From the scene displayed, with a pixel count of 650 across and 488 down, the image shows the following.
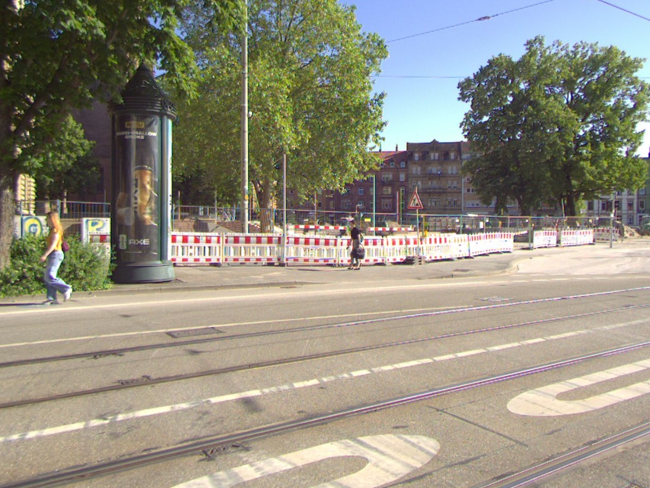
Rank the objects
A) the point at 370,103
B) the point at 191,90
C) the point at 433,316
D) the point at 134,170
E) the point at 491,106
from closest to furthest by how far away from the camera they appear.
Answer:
the point at 433,316 → the point at 134,170 → the point at 191,90 → the point at 370,103 → the point at 491,106

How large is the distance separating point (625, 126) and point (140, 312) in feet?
211

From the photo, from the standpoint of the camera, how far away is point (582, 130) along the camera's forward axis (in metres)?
56.1

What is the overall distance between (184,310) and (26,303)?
330cm

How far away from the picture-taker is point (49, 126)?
37.8 ft

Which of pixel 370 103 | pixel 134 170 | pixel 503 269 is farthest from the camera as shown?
pixel 370 103

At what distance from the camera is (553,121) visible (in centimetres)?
5729

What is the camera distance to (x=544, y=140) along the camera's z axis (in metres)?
55.4

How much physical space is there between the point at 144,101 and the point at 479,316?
9.13 metres

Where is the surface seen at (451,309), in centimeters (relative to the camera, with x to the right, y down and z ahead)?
(208, 104, 920)

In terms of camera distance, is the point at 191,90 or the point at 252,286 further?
the point at 191,90

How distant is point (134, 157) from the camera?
12.9 meters

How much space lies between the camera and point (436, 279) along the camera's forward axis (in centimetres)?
1427

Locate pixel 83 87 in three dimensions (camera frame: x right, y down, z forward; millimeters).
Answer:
(-6391, -3964, 13972)

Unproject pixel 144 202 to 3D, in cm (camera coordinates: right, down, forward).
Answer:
(-440, -98, 1307)

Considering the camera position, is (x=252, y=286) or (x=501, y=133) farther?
(x=501, y=133)

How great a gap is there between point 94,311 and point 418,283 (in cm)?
755

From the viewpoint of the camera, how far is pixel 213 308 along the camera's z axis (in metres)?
9.22

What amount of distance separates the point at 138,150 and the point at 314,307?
6.44m

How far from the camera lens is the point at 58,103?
11561mm

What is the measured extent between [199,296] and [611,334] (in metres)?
7.15

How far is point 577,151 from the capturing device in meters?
56.6
